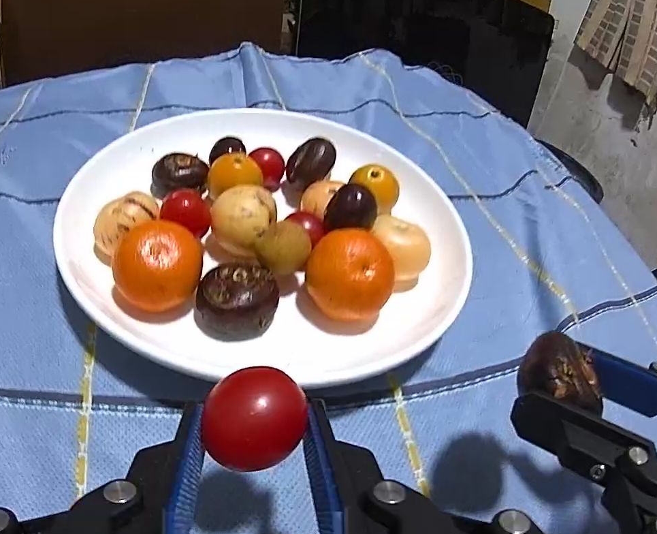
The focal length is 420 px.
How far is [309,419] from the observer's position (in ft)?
0.36

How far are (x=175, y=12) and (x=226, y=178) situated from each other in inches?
41.36

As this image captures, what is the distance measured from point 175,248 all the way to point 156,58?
112.1 cm

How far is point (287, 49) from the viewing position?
1.18 metres

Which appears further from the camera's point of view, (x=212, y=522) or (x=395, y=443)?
(x=395, y=443)

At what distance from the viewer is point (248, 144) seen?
0.33 m

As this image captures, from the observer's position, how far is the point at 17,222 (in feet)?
0.78

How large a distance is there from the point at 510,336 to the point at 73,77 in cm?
55.2

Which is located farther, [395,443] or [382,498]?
[395,443]

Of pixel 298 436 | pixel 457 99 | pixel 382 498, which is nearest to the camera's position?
pixel 382 498

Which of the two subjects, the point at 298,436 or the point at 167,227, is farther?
the point at 167,227

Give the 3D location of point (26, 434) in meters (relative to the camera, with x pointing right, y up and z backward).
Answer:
(-0.139, -0.077, -0.147)

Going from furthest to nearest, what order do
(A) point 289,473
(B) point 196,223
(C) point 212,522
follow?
(B) point 196,223, (A) point 289,473, (C) point 212,522

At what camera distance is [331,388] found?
206mm

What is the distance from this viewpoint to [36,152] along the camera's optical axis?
307 mm

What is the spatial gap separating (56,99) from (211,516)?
1.525ft

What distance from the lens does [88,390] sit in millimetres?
171

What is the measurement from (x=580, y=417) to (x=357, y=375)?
0.09m

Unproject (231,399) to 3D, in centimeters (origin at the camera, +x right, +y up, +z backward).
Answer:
(-2.4, -3.4, -10.2)

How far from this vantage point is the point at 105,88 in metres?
0.41

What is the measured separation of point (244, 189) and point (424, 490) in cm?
18.6

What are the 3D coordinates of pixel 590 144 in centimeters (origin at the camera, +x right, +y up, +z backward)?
(104.9, 49.8, -136.7)

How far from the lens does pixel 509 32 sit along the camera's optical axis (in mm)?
1254
